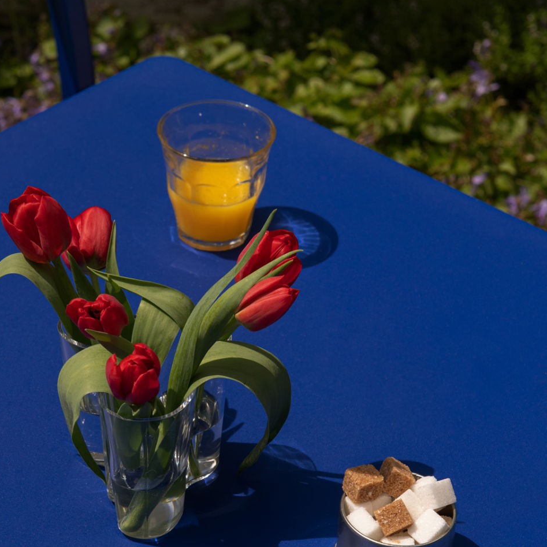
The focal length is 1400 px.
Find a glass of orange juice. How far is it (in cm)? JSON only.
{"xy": [214, 169], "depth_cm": 112.8}
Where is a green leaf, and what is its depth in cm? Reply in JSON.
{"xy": [195, 324], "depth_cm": 84.8}
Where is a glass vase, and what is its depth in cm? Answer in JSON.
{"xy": [146, 465], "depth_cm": 86.5}
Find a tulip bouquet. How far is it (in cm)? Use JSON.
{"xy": [149, 345], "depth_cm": 87.7}
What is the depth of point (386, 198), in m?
1.206
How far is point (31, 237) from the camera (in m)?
0.881
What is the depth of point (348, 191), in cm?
121.6
